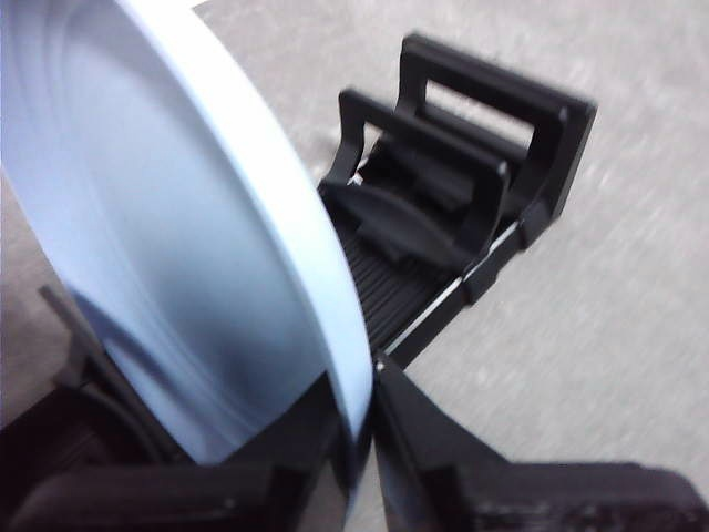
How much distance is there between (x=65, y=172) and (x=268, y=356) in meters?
0.096

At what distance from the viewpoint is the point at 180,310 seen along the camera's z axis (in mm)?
173

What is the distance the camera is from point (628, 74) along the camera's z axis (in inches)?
15.04

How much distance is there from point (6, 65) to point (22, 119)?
0.017 metres

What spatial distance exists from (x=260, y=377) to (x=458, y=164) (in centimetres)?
14.6

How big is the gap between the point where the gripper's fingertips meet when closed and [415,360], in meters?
0.127

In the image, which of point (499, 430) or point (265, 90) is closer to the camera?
point (499, 430)

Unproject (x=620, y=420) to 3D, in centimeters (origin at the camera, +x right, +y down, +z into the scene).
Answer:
(11.5, 6.9, 22.6)

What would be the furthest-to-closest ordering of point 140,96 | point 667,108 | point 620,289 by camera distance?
point 667,108
point 620,289
point 140,96

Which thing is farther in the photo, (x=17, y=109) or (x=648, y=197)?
(x=648, y=197)

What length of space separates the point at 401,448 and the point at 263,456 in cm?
2.3

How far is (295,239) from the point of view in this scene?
0.079 metres

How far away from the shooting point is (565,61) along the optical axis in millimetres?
400

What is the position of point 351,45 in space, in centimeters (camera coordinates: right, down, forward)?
(-1.0, -19.5, 44.5)

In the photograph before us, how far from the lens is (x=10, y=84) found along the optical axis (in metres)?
0.156

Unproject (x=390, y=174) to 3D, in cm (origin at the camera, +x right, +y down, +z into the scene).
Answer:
(1.7, -5.6, 30.7)

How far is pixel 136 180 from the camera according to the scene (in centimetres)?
14.8

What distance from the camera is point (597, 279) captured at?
10.79 inches

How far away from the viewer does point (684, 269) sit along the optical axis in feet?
0.894

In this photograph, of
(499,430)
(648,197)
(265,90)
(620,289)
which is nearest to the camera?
(499,430)

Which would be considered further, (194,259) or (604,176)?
(604,176)

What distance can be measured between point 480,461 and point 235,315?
91 millimetres

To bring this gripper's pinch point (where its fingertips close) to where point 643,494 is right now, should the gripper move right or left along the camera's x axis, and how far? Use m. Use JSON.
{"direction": "right", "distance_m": 0.030}

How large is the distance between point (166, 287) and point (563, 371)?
7.23 inches

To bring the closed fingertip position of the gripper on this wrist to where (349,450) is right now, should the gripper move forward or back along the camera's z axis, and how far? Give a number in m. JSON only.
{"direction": "back", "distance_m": 0.033}

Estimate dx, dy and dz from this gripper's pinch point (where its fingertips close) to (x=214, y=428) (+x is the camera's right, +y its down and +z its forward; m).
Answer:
(-0.055, 0.033, 0.054)

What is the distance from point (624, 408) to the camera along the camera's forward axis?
9.03 inches
